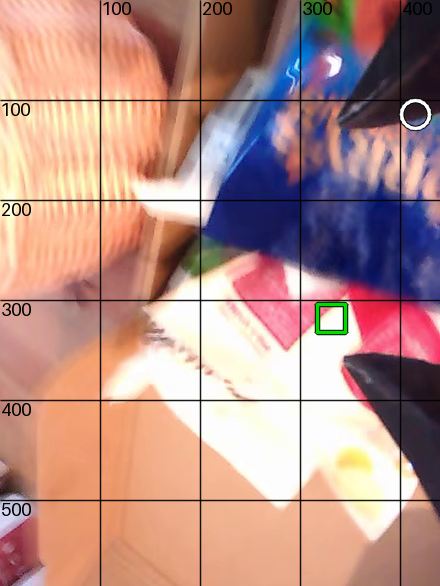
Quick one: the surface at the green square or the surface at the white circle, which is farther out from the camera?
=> I think the surface at the green square.
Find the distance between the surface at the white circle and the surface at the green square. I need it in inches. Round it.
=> It comes to 4 inches.
